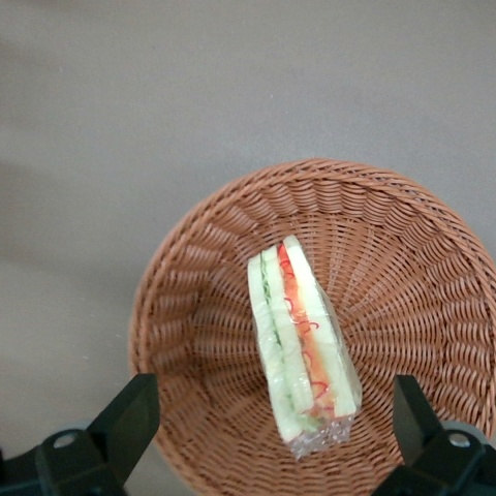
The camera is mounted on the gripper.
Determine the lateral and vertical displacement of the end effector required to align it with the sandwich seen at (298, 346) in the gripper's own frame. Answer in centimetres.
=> Right by 0.6 centimetres / down by 2.4 centimetres.
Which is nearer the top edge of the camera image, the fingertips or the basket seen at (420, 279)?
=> The basket seen at (420, 279).
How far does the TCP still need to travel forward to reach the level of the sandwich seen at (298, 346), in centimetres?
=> 9.3 centimetres.
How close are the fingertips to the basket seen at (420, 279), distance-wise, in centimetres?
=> 21.2 centimetres.
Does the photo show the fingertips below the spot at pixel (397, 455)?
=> Nope.
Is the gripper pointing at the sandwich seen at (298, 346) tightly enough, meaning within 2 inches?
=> Yep.
